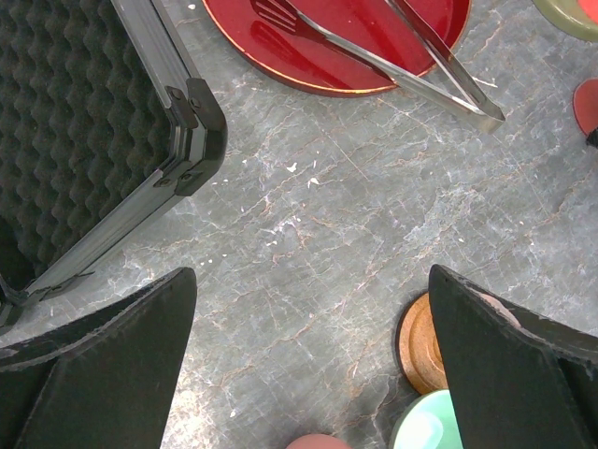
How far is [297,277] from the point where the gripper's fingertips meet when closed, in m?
0.227

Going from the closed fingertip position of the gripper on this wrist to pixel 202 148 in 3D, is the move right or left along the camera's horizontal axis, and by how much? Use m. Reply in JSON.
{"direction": "left", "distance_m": 0.054}

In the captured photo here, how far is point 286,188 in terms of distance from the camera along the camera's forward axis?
392mm

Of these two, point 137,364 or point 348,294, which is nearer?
point 137,364

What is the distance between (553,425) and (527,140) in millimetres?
439

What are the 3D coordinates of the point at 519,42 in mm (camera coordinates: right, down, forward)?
(260, -214, 463)

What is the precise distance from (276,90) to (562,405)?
39.1cm

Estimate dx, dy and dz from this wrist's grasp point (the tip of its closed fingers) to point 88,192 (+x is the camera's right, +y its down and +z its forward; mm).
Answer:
(-144, -40, 124)

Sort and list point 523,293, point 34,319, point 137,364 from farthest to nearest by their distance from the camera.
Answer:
point 523,293 → point 34,319 → point 137,364

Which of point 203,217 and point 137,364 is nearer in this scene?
point 137,364

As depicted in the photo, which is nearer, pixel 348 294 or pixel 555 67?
pixel 348 294

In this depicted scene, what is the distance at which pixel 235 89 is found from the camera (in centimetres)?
40.9

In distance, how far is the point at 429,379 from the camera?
358mm

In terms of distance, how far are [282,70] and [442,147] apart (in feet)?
0.604

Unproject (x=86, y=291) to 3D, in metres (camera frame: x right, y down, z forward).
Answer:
(-0.182, 0.057, 0.352)

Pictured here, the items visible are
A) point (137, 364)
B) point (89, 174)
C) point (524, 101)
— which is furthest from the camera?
point (524, 101)

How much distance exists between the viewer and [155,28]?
0.222 m

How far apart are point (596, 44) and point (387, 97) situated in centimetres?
28.8

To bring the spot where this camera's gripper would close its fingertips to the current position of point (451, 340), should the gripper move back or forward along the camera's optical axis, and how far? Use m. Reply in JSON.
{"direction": "back", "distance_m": 0.029}

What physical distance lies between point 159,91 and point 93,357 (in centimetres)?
15.3

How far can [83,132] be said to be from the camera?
271 mm

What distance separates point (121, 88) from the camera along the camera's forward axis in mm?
249

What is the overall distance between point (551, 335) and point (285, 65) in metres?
0.386

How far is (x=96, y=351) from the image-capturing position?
0.271 feet

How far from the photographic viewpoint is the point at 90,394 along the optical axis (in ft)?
0.263

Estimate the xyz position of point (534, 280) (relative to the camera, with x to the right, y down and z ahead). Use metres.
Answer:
(0.241, 0.057, 0.400)

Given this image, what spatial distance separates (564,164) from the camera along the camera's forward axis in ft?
1.422
